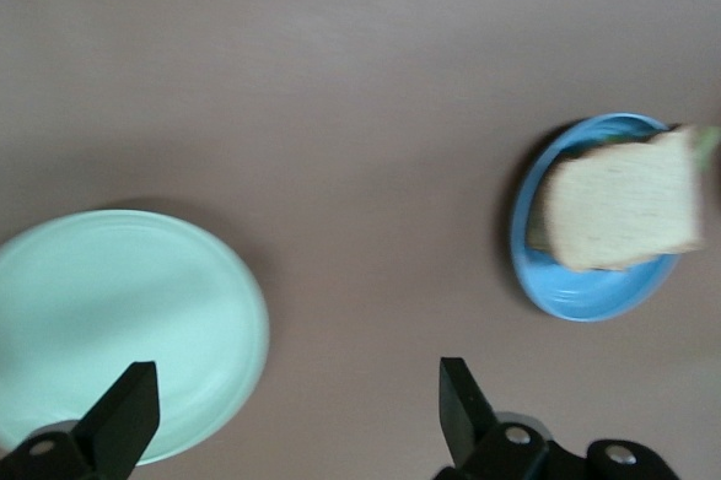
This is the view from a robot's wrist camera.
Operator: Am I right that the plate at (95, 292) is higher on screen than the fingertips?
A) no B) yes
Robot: B
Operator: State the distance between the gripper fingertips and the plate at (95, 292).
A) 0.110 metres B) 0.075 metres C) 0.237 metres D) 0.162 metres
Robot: C
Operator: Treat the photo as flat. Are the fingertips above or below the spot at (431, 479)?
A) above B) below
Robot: A
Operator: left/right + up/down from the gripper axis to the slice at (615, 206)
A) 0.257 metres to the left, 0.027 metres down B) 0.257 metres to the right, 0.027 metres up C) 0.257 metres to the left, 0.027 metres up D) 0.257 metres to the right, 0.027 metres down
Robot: B
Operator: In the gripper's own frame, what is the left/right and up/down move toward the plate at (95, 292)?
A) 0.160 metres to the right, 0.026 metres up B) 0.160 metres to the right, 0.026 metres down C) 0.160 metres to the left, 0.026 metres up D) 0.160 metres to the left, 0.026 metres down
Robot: D
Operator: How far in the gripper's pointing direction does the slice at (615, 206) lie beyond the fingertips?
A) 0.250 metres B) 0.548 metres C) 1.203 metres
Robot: A
